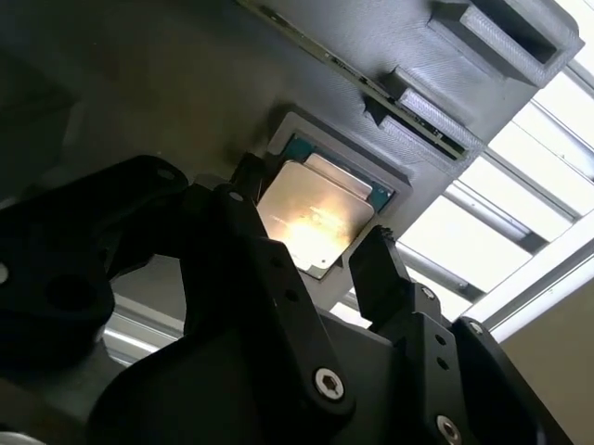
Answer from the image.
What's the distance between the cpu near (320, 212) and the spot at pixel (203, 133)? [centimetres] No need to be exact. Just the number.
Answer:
6
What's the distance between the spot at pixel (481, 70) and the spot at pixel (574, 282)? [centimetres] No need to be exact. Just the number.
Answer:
13
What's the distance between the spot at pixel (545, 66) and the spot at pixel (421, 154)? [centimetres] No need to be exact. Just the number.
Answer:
4
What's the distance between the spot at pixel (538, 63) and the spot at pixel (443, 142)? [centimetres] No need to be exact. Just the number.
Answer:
3
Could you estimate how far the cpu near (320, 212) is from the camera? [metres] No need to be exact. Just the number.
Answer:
0.15
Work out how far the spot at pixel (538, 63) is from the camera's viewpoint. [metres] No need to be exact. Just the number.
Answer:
0.11
